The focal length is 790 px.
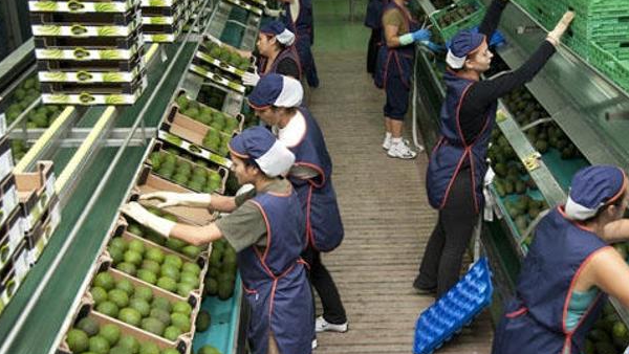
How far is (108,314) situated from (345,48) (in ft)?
31.6

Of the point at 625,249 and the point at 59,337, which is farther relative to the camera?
the point at 625,249

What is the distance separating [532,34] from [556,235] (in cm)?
354

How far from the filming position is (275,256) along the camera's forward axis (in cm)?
376

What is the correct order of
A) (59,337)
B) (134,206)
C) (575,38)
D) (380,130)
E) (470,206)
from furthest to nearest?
(380,130)
(470,206)
(575,38)
(134,206)
(59,337)

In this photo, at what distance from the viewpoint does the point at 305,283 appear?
4.03 metres

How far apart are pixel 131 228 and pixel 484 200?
101 inches

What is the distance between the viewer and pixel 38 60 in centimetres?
426

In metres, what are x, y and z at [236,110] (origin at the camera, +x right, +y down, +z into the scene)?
(-0.63, -0.54, 6.39)

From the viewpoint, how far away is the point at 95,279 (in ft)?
11.5

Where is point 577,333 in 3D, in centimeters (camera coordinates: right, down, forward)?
(112, 67, 330)

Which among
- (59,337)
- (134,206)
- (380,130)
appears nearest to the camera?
(59,337)

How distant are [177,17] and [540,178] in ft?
9.01

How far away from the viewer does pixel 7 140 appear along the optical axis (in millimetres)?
2607

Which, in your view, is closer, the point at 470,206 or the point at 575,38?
the point at 575,38

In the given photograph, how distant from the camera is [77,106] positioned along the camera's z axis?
447cm

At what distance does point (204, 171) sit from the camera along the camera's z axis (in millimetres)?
5120

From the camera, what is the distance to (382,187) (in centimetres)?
775

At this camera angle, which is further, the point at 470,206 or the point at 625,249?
the point at 470,206

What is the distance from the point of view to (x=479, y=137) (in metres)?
5.20

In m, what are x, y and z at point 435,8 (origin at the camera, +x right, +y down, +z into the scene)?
(1.45, -2.01, 9.43)

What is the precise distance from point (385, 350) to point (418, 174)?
304 centimetres

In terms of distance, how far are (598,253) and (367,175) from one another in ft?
16.6
